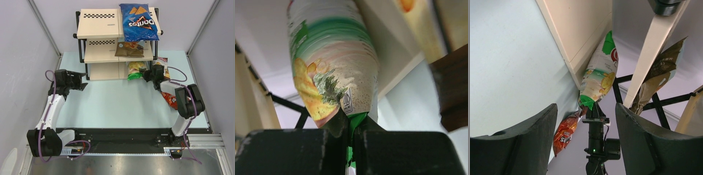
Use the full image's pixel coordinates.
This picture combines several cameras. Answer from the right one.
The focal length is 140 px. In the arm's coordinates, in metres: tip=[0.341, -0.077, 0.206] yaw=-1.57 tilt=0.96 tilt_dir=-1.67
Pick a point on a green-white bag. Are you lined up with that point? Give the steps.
Green-white bag: at (599, 78)
Spot straight below the gripper: (479, 39)
Error right in the picture ~ 0.206 m
Error up in the picture ~ -0.232 m
Picture right, in the arm's axes = (cos(yaw), sin(yaw)) = (cos(-1.57), sin(-1.57)) = (0.001, -1.000)
Picture up, in the arm's axes = (-sin(yaw), cos(yaw)) = (1.000, 0.001)
Move = error right * picture right + error up * picture up = 0.206 * (0.001, -1.000) + (-0.232) * (1.000, 0.001) = (-0.232, -0.206) m
Goal = tip + move = (0.341, -0.077) + (-0.232, -0.206) = (0.109, -0.283) m
Length of the move = sqrt((-0.232)**2 + (-0.206)**2) = 0.310 m
Lined up (within 0.02 m)? 0.310 >= 0.02, so no
